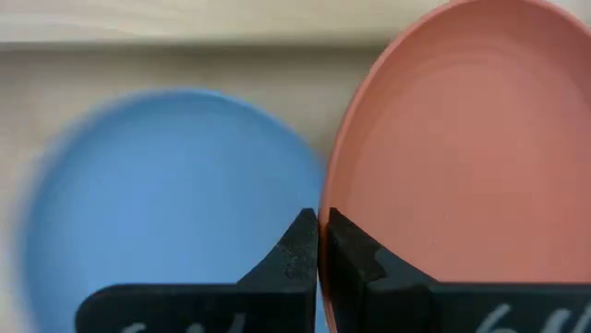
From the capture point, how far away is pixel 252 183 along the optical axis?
0.656 ft

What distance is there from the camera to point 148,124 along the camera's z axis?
199 mm

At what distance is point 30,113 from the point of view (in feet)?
0.658

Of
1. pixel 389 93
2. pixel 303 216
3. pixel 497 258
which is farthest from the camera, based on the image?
pixel 497 258

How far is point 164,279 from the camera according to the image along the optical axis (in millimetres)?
199

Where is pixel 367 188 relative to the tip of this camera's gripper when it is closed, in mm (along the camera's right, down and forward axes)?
(20, -11, 14)

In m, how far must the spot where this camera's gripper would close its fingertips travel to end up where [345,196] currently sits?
0.015

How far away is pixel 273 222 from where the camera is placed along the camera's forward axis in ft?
0.654

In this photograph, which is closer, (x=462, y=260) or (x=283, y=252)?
(x=283, y=252)

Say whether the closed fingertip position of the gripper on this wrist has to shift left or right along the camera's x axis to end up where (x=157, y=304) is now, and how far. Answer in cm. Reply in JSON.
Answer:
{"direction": "left", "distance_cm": 2.7}

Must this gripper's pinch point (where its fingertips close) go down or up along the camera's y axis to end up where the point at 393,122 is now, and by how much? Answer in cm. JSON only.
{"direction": "up", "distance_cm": 3.8}

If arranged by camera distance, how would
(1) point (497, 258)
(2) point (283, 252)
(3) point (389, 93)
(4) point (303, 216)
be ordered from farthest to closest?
(1) point (497, 258) > (3) point (389, 93) > (4) point (303, 216) > (2) point (283, 252)

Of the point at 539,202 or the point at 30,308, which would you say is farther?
the point at 30,308

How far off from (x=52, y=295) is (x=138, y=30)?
0.168 meters

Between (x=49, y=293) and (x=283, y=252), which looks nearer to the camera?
(x=283, y=252)

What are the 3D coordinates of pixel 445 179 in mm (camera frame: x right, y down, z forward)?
(69, 5, 136)

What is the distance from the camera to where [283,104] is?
20.5 centimetres

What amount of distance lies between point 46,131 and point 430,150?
0.239m

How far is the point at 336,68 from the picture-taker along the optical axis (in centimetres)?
20.6

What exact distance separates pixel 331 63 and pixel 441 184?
4.48 inches

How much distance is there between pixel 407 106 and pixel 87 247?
0.211 metres

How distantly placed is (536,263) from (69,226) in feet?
0.893

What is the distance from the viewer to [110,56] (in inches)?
7.97

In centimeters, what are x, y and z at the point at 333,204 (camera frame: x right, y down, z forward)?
(1.5, 1.4, 11.3)

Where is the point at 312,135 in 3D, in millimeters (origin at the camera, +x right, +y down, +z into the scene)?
(13, -23, 205)

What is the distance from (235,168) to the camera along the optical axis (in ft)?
0.657

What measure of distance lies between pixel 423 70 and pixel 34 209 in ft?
0.774
